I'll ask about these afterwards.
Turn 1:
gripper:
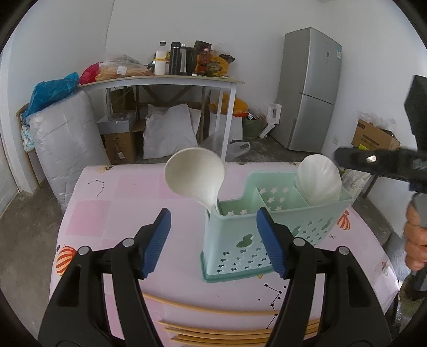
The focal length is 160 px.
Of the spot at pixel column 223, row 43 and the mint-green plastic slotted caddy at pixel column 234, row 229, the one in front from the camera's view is the mint-green plastic slotted caddy at pixel column 234, row 229.
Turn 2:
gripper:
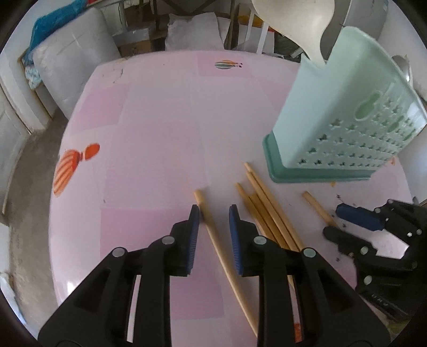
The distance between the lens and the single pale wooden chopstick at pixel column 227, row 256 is 0.1 meters.
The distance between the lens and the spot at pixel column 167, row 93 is 0.2 meters.
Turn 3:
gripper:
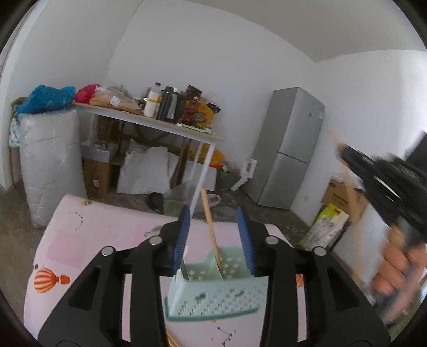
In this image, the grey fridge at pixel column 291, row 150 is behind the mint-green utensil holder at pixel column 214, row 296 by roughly 1.7 meters.
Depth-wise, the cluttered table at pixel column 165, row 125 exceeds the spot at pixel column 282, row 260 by 0.8 meters.
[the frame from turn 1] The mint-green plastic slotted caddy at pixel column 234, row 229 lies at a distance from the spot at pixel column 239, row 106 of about 1.9 meters.
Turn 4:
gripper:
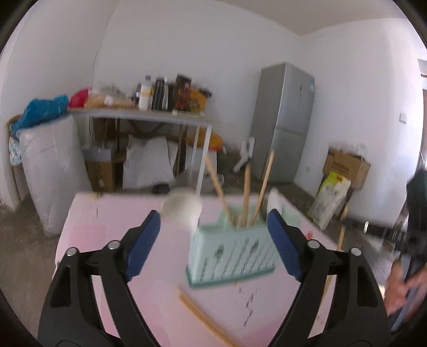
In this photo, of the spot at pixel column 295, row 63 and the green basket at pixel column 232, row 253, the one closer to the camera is the green basket at pixel column 232, row 253.
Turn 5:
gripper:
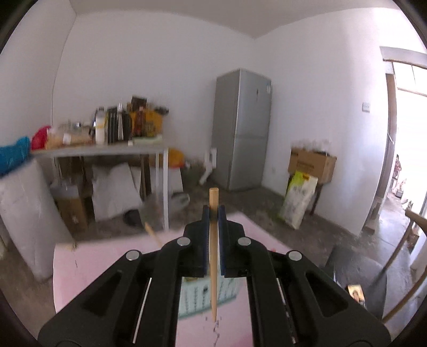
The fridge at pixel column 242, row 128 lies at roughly 2.0 meters from the camera.
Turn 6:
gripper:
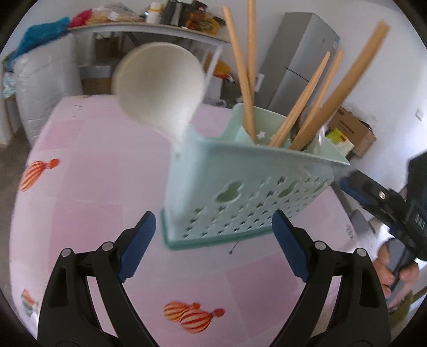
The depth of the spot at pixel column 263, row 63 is 1.8 meters.
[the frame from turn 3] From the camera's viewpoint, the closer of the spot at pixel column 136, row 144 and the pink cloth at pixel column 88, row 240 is the pink cloth at pixel column 88, row 240.
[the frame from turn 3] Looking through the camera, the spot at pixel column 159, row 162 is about 1.4 meters away.
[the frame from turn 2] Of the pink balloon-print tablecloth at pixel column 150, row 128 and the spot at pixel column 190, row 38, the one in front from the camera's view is the pink balloon-print tablecloth at pixel column 150, row 128.
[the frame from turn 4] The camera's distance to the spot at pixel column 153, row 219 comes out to 0.1 meters.
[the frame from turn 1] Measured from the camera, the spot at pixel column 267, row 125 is 2.1 meters away.
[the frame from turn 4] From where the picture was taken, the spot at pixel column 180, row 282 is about 0.2 meters away.
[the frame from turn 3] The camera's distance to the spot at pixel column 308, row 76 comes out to 2.2 meters.
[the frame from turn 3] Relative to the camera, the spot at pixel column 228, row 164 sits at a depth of 2.2 meters.
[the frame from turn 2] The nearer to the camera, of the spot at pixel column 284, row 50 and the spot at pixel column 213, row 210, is the spot at pixel column 213, row 210.
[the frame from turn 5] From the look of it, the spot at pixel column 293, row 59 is 1.7 meters from the camera.
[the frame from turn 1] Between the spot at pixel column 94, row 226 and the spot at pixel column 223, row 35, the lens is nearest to the spot at pixel column 94, row 226.
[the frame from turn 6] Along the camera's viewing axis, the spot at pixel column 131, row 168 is 0.2 meters out.
